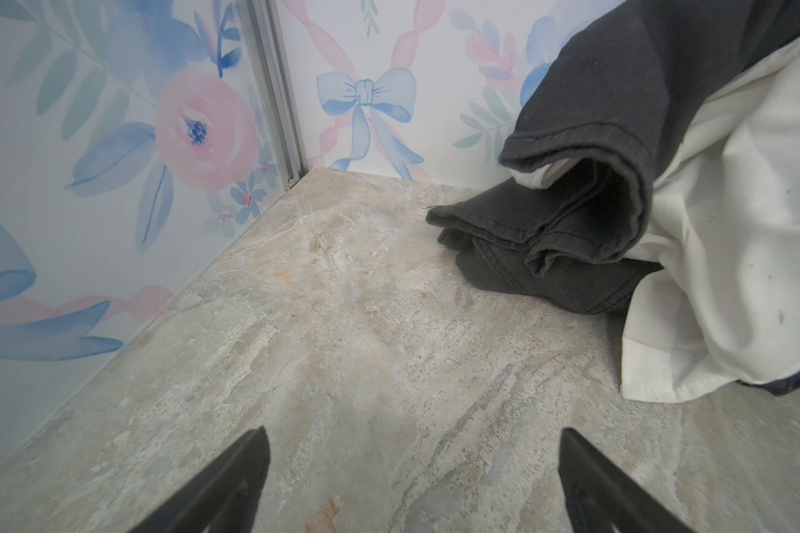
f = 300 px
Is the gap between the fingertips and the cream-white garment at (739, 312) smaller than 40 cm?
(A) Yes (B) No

(A)

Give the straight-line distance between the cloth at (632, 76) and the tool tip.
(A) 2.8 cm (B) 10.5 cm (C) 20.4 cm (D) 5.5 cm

(C)

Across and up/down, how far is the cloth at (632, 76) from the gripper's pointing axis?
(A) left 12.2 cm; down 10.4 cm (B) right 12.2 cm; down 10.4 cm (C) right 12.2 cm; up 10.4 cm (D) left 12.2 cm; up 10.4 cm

(C)

